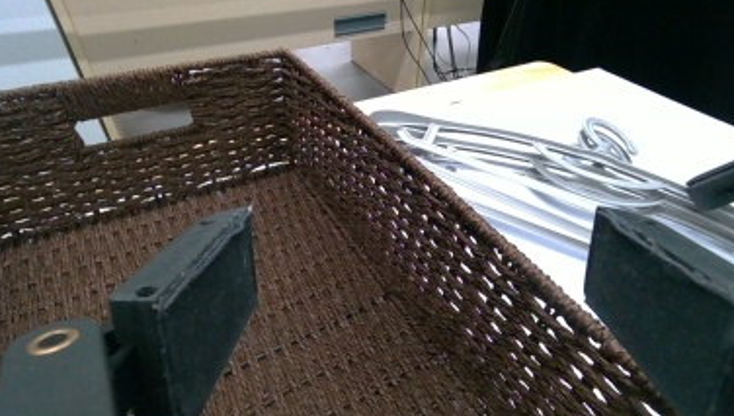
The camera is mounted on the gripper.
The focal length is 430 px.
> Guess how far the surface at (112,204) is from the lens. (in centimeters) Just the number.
35.2
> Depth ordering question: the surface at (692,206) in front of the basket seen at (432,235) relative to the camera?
No
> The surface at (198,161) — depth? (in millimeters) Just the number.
368
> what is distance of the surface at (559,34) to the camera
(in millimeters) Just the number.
1350
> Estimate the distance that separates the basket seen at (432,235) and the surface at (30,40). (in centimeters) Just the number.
131.0
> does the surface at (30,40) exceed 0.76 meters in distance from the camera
Yes
